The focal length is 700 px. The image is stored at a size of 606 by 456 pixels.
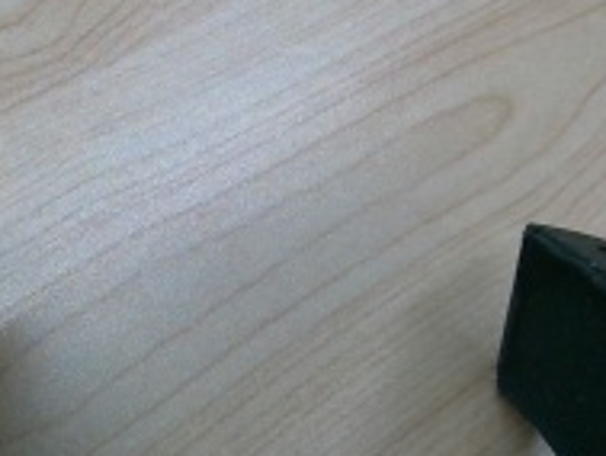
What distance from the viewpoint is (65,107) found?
119 mm

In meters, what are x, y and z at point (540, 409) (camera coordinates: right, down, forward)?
(0.029, 0.023, 0.091)

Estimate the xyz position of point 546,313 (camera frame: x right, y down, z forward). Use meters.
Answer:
(0.029, 0.010, 0.088)

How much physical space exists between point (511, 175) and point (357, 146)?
0.086 ft

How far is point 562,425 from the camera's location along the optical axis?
86 mm

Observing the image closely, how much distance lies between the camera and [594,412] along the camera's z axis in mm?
80

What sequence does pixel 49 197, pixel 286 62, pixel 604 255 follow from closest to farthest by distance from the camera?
pixel 604 255 → pixel 49 197 → pixel 286 62

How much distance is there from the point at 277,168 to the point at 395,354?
37 millimetres

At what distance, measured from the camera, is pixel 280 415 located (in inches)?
3.92

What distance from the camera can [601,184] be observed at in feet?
0.42

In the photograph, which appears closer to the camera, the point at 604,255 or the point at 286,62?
the point at 604,255

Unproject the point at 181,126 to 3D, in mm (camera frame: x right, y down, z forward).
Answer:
(-21, -18, 121)

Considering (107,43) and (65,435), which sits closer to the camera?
(65,435)

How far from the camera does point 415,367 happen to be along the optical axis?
0.349 feet

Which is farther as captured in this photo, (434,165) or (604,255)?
(434,165)

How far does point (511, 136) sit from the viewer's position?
13.0cm

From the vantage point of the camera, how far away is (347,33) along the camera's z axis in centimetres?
13.6

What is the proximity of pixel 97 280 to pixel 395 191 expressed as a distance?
5.1cm

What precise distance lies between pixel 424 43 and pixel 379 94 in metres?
0.01

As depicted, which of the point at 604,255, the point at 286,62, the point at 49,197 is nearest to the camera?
the point at 604,255

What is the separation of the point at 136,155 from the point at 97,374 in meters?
0.04

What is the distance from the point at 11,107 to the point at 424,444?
0.09m

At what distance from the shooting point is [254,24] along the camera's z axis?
13.4cm
